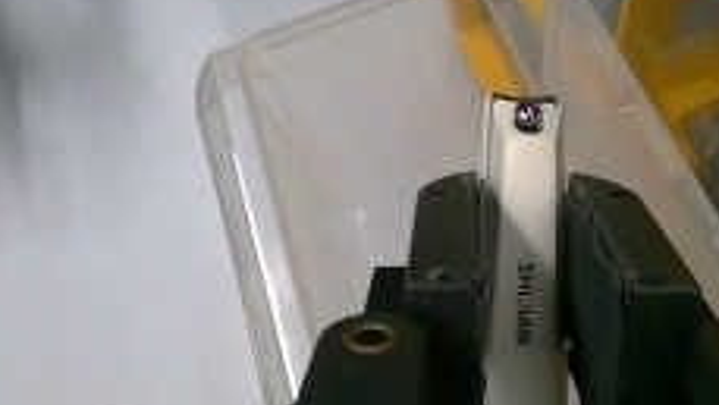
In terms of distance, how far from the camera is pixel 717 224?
0.368 feet

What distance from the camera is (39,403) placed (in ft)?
1.083

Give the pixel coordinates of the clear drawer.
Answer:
[259,149]

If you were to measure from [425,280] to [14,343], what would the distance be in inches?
12.72

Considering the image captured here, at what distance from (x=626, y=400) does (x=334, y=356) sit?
1.24 inches

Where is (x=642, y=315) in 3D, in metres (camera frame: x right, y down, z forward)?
(0.029, 0.012, 0.068)

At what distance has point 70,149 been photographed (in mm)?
388

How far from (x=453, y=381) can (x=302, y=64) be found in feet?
0.287

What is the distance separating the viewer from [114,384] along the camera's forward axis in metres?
0.326

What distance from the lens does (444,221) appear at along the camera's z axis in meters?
0.088

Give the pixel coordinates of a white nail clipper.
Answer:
(522, 142)

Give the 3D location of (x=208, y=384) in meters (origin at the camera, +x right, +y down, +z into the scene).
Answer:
(-0.065, 0.081, 0.317)

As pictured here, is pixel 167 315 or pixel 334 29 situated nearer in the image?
pixel 334 29

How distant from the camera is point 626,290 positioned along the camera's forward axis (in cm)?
6.9

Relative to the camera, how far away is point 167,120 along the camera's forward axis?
38.4 centimetres

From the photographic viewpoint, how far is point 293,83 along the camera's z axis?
0.480 ft

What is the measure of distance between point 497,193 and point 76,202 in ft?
1.058

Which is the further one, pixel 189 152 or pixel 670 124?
pixel 189 152

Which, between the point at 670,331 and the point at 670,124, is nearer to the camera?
the point at 670,331
